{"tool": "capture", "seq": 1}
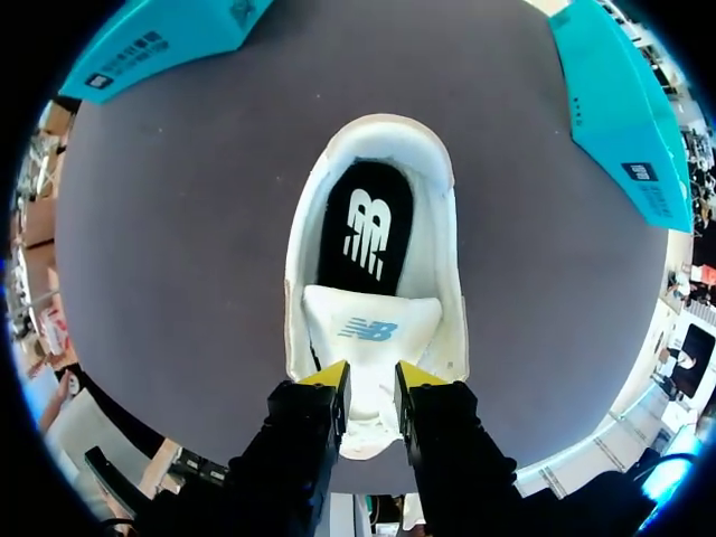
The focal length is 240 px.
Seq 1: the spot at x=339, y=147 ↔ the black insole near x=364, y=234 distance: 7.8 cm
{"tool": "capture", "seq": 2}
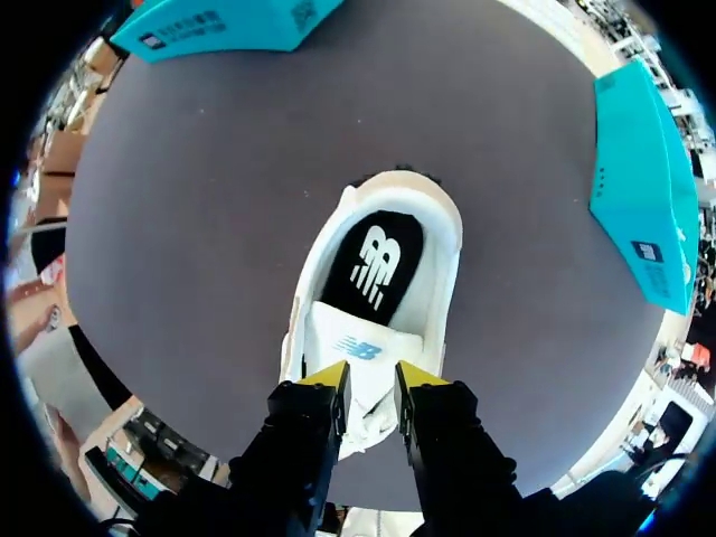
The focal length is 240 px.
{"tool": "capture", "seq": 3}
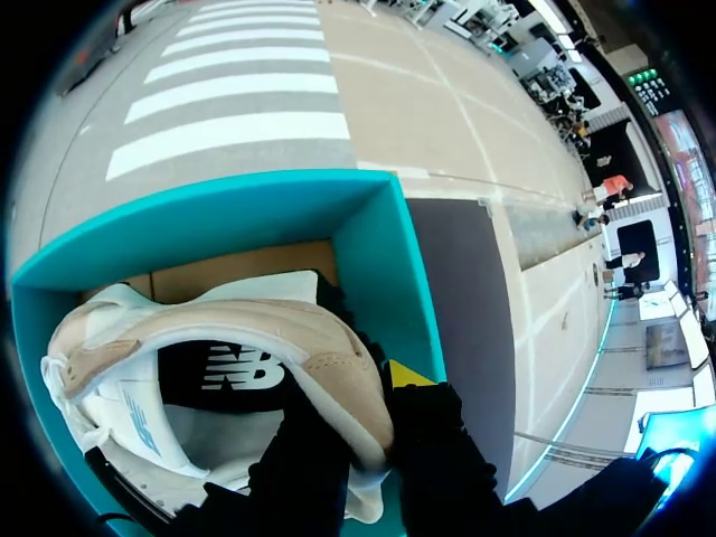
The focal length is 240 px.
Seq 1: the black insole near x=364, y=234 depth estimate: 15.4 cm
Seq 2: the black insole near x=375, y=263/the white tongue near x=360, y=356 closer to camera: The white tongue
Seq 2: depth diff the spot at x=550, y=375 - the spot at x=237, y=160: 6.3 cm
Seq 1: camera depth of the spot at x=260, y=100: 15.5 cm
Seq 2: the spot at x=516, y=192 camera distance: 20.2 cm
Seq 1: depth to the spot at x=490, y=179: 19.1 cm
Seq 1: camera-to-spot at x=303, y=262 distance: 11.4 cm
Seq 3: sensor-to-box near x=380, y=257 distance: 16.6 cm
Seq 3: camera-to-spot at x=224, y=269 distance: 20.2 cm
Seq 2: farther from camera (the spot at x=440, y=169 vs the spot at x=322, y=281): The spot at x=440, y=169
